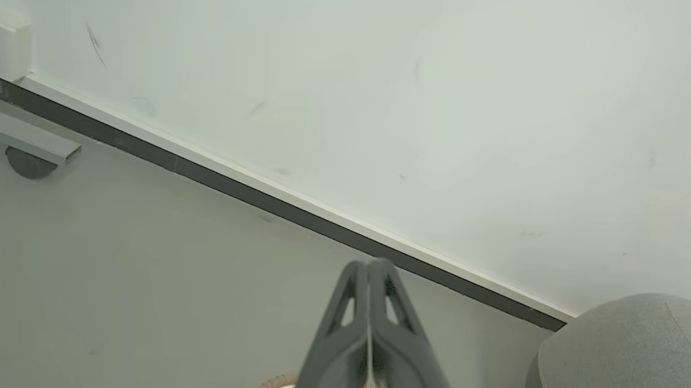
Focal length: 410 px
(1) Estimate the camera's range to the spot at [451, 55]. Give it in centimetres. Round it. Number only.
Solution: 63
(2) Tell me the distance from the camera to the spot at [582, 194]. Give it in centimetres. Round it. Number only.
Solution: 73
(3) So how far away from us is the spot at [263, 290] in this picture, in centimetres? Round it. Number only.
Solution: 67
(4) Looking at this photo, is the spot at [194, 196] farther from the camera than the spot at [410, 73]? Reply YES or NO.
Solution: YES.
